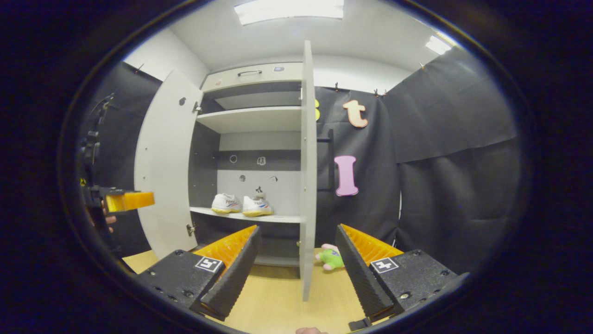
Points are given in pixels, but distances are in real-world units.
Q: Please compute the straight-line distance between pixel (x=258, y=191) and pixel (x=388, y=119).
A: 1189 millimetres.
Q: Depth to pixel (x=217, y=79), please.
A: 527 millimetres.
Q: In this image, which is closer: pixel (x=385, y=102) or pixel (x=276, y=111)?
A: Pixel (x=276, y=111).
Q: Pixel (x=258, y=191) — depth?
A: 745 millimetres.
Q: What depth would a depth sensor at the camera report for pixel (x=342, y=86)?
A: 1135 millimetres.
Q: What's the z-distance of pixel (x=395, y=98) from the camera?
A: 900 millimetres.
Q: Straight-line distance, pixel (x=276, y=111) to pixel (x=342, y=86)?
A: 999 millimetres.
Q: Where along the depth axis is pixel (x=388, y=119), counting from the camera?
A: 1020 millimetres.
